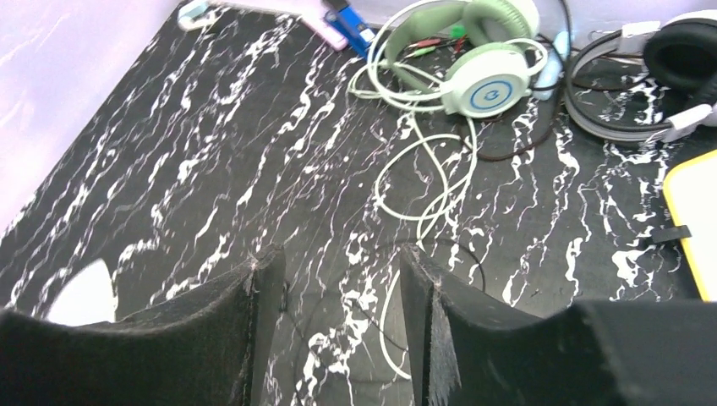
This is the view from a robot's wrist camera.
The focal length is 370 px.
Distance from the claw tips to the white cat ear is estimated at 18.7 cm.
